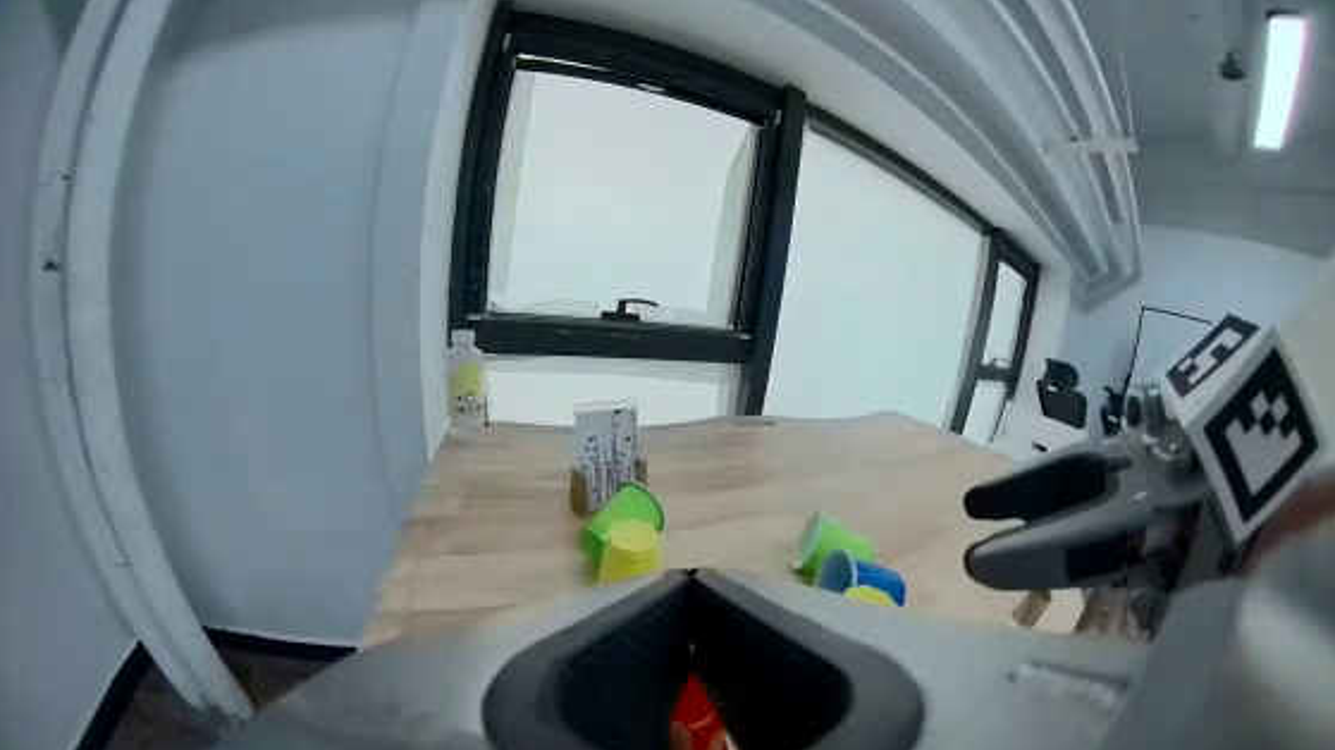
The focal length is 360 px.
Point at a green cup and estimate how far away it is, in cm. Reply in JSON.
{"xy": [634, 502], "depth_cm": 38.9}
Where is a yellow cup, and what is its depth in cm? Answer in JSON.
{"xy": [634, 550], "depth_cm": 29.1}
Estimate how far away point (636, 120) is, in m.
0.922
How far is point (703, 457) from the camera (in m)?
0.666
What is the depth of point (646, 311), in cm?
109.0
